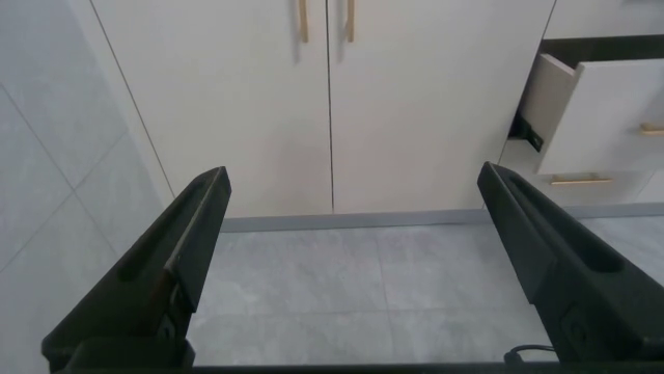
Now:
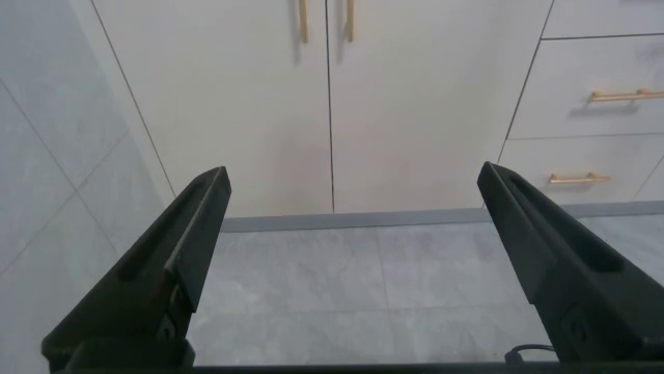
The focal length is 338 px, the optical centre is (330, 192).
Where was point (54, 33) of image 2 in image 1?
[52, 32]
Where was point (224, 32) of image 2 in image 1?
[223, 32]
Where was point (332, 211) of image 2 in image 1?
[332, 211]
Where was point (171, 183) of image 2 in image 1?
[170, 183]
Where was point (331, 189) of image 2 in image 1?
[331, 190]
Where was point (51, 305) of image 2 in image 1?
[48, 307]
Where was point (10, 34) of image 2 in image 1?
[7, 33]
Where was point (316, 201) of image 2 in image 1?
[316, 201]
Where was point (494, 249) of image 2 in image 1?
[494, 250]
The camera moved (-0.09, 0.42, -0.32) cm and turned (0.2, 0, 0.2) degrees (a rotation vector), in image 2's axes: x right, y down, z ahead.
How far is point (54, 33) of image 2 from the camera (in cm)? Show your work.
In image 1: (52, 32)
Lens distortion: small
Corrected for the turn = (52, 32) rotated by (-0.2, 0, -0.2) degrees = (52, 34)
Shift in x = 52 - 54 = -2 px, too small to triangulate
Depth: about 50.4 cm
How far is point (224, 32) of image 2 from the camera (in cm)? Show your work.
In image 1: (223, 32)
Lens distortion: small
Corrected for the turn = (223, 32) rotated by (-0.2, 0, -0.2) degrees = (223, 34)
Shift in y = 34 - 32 = 2 px, too small to triangulate
Depth: about 57.3 cm
